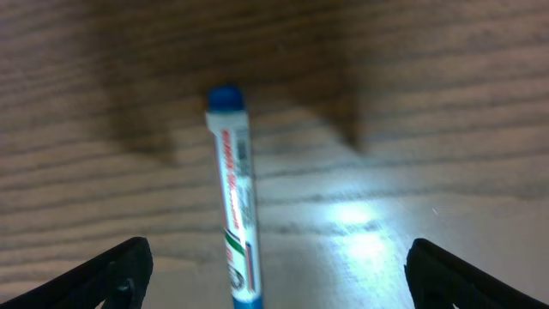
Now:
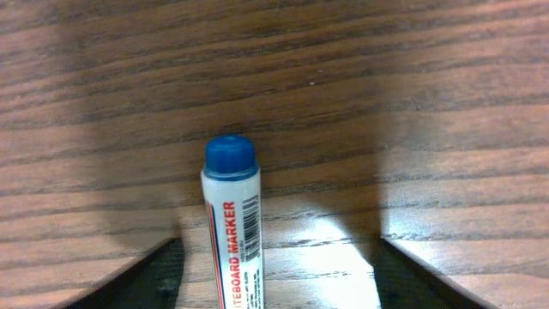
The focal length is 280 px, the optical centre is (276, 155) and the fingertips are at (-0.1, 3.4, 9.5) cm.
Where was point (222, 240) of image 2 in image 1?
[222, 160]
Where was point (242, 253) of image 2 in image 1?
[237, 171]
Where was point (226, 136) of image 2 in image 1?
[223, 87]
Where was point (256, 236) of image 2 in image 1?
[246, 158]
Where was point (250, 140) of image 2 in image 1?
[239, 89]
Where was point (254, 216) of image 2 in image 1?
[244, 144]
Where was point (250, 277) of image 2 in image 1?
[244, 191]
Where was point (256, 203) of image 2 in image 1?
[246, 134]
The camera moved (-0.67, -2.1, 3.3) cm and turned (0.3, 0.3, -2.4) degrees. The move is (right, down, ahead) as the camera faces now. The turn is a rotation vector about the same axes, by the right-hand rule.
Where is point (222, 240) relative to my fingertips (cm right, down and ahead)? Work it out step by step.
In image 1: (222, 160)
Lens distortion: small
Without the rotation = (222, 160) rotated by (-0.3, -0.3, 2.4) degrees = (220, 159)
Disparity in y = 159 - 240 = -81 px
Pixels from centre = 159 - 155 = 4 px
Depth = (focal length × move down - pixels from centre × move ahead) / disparity = (280 × (-2.1) - 4 × 3.3) / (-81) = (-588 - 13.2) / (-81) = -601.2 / (-81) = 7.4 cm
Right of the camera = (x - centre x) × depth / focal length = (222 - 276) × 7.4 / 280 = -1.4 cm
Down from the camera = (y - centre y) × depth / focal length = (240 - 155) × 7.4 / 280 = 2.2 cm
Offset = (right, down, depth) - fingertips = (-1.4, 2.2, 7.4) - (-0.1, 3.4, 9.5) = (-1.3, -1.2, -2.1) cm
Is that point where the fingertips would close? no
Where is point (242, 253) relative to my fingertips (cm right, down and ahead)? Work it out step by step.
In image 1: (237, 171)
Lens distortion: small
Without the rotation = (237, 171) rotated by (-0.3, -0.3, 2.4) degrees = (235, 171)
Disparity in y = 171 - 253 = -82 px
Pixels from centre = 171 - 155 = 16 px
Depth = (focal length × move down - pixels from centre × move ahead) / disparity = (280 × (-2.1) - 16 × 3.3) / (-82) = (-588 - 52.8) / (-82) = -640.8 / (-82) = 7.8 cm
Right of the camera = (x - centre x) × depth / focal length = (242 - 276) × 7.8 / 280 = -0.9 cm
Down from the camera = (y - centre y) × depth / focal length = (253 - 155) × 7.8 / 280 = 2.7 cm
Offset = (right, down, depth) - fingertips = (-0.9, 2.7, 7.8) - (-0.1, 3.4, 9.5) = (-0.8, -0.7, -1.7) cm
Is that point where the fingertips would close? maybe
